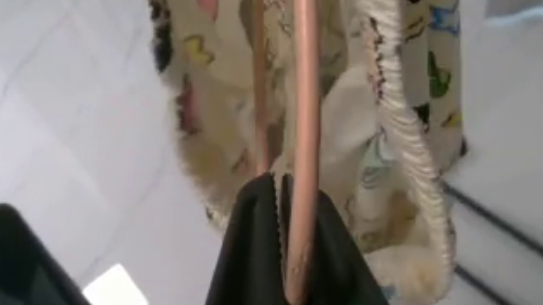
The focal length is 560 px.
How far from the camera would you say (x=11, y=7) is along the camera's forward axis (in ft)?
7.490

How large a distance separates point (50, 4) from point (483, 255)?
186.6cm

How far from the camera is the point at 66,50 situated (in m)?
2.000

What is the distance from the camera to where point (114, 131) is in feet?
5.528

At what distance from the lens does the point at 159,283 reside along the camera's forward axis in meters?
1.312

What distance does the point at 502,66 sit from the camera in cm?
148.9

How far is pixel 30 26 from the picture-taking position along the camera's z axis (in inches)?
85.11

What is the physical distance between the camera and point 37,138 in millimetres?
1742

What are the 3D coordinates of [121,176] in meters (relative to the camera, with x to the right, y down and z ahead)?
(-0.428, 0.069, 1.560)

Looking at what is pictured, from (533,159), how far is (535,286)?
317 mm

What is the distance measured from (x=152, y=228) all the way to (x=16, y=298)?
992 millimetres

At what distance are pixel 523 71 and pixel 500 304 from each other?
0.635m

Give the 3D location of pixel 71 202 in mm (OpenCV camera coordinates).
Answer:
(-569, 142, 1539)

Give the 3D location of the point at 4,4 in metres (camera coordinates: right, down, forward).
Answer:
(-1.118, -0.619, 2.314)

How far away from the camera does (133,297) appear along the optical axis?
4.276 ft

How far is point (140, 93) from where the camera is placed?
1.765m
